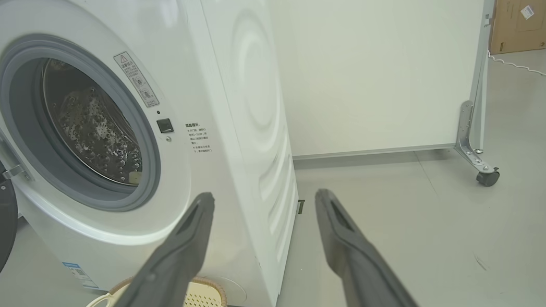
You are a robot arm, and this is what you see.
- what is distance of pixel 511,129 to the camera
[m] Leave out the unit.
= 1.129
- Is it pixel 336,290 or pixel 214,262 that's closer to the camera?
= pixel 214,262
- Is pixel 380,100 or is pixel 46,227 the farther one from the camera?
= pixel 380,100
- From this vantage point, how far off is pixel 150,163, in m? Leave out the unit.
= 0.441
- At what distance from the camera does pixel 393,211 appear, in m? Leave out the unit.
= 0.817
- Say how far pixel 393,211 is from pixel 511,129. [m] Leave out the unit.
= 0.800
